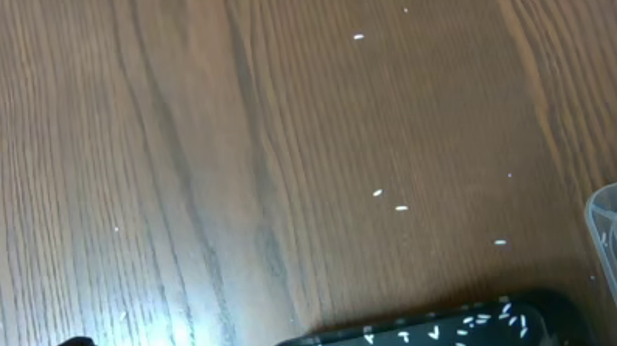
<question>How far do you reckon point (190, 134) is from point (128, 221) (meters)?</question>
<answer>0.073</answer>
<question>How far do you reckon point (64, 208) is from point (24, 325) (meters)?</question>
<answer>0.081</answer>
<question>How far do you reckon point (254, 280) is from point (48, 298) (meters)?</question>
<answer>0.139</answer>
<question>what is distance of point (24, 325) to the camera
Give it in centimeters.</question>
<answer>33.4</answer>
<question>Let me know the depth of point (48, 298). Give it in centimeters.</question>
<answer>33.7</answer>
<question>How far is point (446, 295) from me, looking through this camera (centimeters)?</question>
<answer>31.9</answer>
